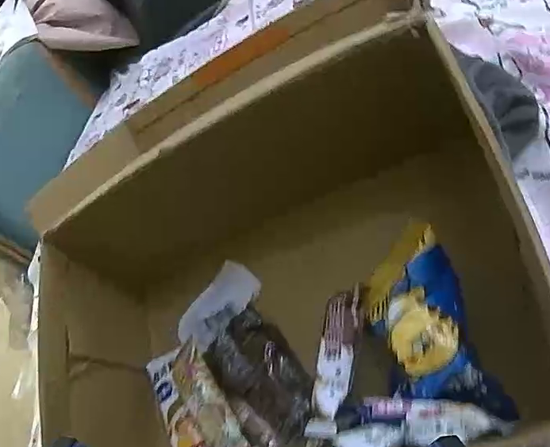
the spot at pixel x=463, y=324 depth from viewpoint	22 cm.
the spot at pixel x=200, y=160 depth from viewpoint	28 cm.
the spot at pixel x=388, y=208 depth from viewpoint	30 cm.
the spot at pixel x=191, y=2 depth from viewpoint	89 cm.
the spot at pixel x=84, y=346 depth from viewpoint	31 cm.
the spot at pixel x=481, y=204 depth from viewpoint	26 cm.
